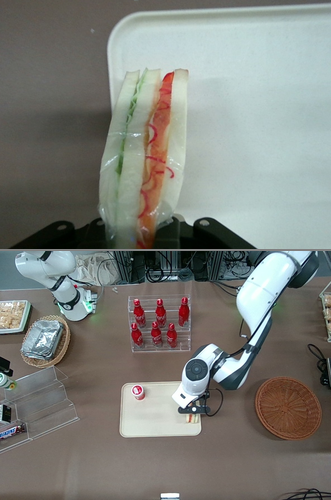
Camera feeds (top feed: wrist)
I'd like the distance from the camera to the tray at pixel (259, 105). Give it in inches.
8.3 inches
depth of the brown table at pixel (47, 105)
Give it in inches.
8.9 inches
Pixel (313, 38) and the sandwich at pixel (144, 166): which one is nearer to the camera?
the sandwich at pixel (144, 166)
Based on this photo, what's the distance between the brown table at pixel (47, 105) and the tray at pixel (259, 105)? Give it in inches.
8.4 inches
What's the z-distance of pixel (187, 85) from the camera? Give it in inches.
8.3 inches
